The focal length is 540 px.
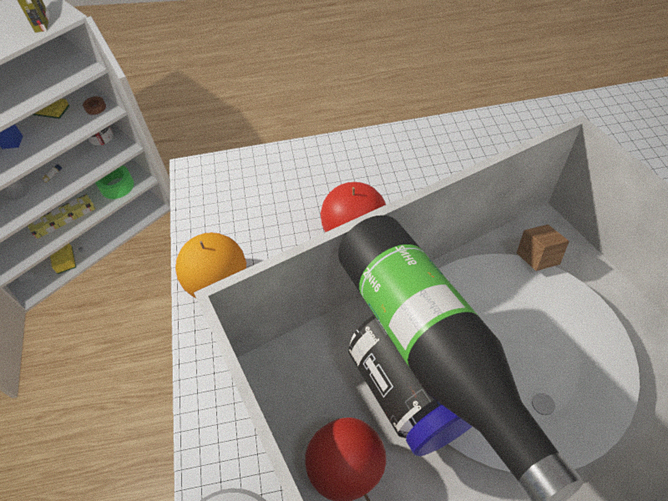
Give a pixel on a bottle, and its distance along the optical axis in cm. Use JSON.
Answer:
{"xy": [452, 351], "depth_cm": 33.7}

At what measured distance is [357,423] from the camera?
421 mm

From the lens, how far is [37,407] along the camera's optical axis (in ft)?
4.842

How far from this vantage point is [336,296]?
0.526m

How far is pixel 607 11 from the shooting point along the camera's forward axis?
243.3 cm

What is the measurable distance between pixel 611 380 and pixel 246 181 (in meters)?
0.443

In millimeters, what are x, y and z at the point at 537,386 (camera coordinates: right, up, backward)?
(183, -122, -483)

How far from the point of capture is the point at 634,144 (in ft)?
2.165

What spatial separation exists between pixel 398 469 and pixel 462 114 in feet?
1.501

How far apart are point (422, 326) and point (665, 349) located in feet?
0.963

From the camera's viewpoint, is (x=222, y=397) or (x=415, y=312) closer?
(x=415, y=312)

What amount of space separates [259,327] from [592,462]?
1.008 feet

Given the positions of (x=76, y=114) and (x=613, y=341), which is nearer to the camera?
(x=613, y=341)

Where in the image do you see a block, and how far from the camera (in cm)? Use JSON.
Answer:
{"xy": [542, 247], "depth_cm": 51.6}

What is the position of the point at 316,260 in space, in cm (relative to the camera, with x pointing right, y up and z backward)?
(-1.5, -0.9, -46.2)

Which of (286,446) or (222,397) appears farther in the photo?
(222,397)

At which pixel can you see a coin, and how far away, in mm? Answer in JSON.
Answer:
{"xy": [543, 404], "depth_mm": 471}

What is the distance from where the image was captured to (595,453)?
1.432 ft

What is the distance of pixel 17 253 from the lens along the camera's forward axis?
1.598 meters

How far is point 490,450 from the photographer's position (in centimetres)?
44.4
